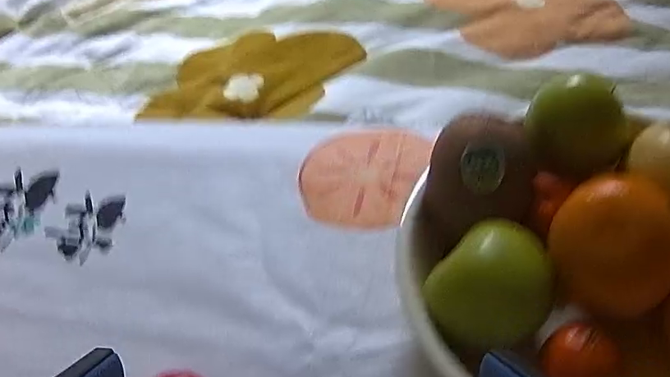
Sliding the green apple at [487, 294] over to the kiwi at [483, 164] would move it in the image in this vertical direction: up.
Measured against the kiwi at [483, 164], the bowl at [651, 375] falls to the right in the image.
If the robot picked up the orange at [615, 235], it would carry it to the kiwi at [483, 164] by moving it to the left in the frame.
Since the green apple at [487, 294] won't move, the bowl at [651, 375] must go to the left in the image to meet it.
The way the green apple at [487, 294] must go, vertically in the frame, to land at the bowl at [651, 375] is down.
